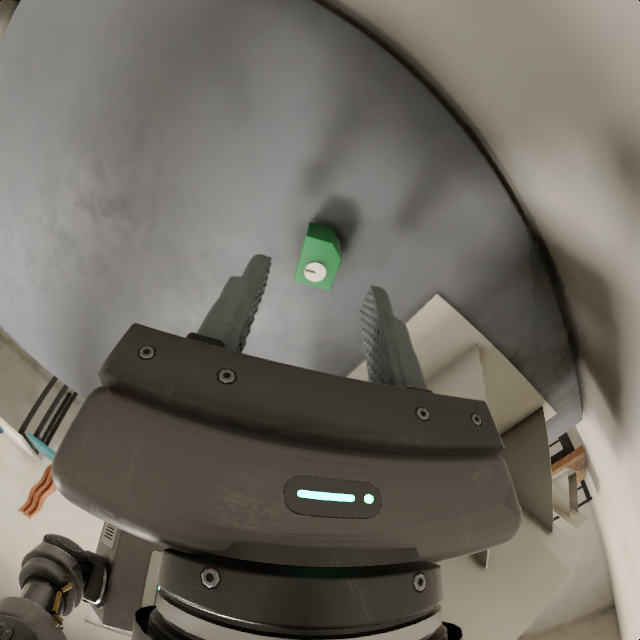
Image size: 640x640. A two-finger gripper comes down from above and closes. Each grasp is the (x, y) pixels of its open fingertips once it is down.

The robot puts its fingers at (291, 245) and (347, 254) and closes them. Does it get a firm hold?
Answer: Yes

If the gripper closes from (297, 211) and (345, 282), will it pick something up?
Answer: Yes

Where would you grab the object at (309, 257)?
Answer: [[287, 240], [351, 260]]

